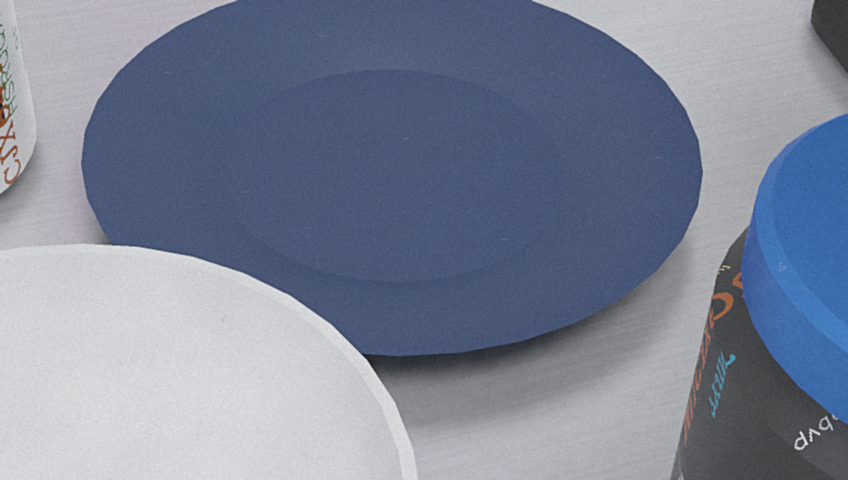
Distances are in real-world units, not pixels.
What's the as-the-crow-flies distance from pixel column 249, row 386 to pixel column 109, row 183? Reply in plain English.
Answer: Straight-line distance, pixel column 249, row 386 to pixel column 109, row 183: 9.4 cm.
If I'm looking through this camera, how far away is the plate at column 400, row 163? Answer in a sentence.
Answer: The plate at column 400, row 163 lies at roughly 42.6 cm from the camera.
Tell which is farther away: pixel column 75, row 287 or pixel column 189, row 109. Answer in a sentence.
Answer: Depth comparison of pixel column 75, row 287 and pixel column 189, row 109: the farther is pixel column 189, row 109.
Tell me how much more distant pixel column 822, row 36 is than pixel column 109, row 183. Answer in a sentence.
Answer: From the camera, pixel column 822, row 36 is more distant than pixel column 109, row 183 by 9.1 cm.
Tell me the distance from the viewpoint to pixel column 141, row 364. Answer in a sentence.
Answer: Pixel column 141, row 364 has a depth from the camera of 34.1 cm.
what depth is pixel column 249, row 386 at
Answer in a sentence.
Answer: The z-distance from the camera to pixel column 249, row 386 is 33.4 cm.
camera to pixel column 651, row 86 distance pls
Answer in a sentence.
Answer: The estimated depth of pixel column 651, row 86 from the camera is 44.3 cm.
